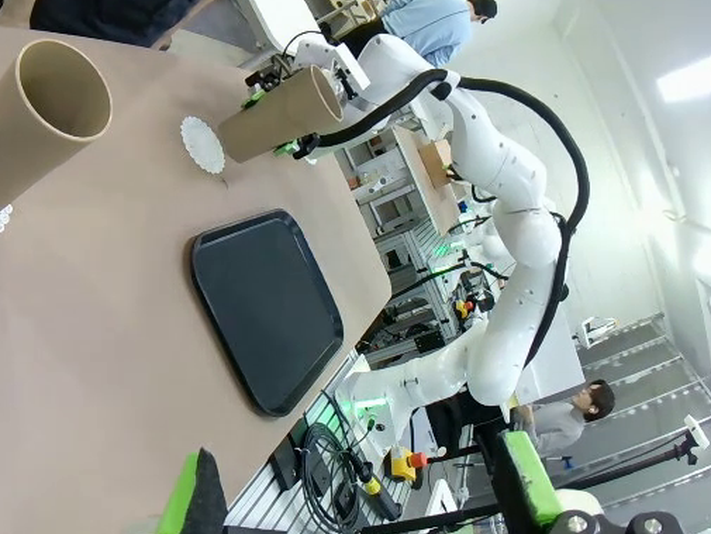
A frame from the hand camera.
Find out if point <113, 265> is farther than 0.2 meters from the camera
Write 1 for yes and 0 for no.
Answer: 1
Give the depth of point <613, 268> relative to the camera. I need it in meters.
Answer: It's 4.790 meters away.
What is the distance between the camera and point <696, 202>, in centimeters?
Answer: 342.1 centimeters from the camera.
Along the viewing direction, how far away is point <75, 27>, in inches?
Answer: About 27.4 inches from the camera.
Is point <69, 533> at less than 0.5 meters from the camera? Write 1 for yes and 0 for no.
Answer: 1
